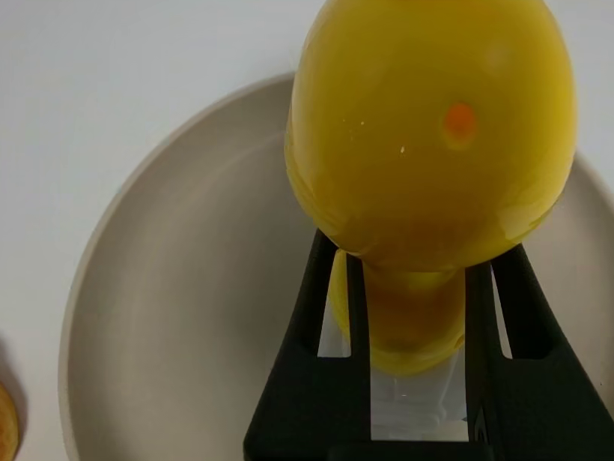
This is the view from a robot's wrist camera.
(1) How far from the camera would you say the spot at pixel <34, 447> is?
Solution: It's about 21.1 centimetres away.
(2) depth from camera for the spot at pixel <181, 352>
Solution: Looks like 20.9 centimetres.
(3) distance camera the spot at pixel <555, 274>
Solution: Its depth is about 19.8 centimetres.
